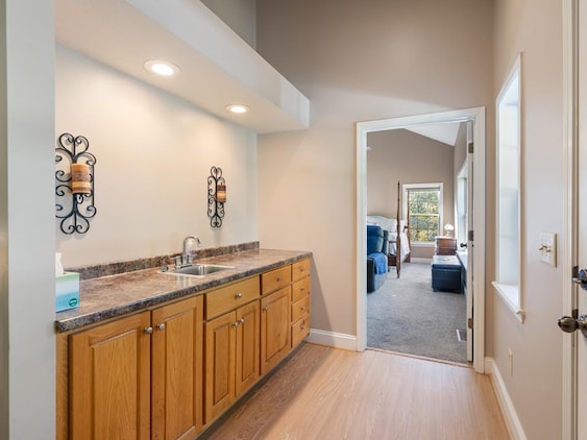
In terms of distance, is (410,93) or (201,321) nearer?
(201,321)

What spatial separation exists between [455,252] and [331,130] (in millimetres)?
4694

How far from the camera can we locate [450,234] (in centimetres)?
748

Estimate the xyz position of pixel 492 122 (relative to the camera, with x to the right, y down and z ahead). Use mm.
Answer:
(1546, -755, 2357)

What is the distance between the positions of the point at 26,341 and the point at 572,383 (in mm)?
1739

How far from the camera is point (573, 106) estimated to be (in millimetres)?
973

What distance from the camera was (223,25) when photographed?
6.15 feet

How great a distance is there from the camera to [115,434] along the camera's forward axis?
125 centimetres

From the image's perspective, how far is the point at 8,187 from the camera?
982mm

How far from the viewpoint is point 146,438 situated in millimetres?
1376

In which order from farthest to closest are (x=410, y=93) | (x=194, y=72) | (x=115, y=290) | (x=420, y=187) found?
(x=420, y=187)
(x=410, y=93)
(x=194, y=72)
(x=115, y=290)

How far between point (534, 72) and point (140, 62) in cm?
202

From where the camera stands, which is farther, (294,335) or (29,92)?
(294,335)

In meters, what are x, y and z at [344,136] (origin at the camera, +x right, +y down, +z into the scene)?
(0.48, -0.79, 2.91)

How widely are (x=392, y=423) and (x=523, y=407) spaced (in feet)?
2.36

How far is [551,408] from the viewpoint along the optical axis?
3.87ft

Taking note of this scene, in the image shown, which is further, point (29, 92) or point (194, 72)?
point (194, 72)

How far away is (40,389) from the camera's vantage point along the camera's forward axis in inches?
40.6

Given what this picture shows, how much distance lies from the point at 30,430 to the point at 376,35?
3.31m

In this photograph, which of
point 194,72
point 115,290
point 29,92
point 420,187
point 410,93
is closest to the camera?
point 29,92

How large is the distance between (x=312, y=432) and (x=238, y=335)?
2.30ft

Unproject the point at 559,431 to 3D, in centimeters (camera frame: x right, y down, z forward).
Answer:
(97, 77, 109)

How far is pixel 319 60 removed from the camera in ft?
9.92
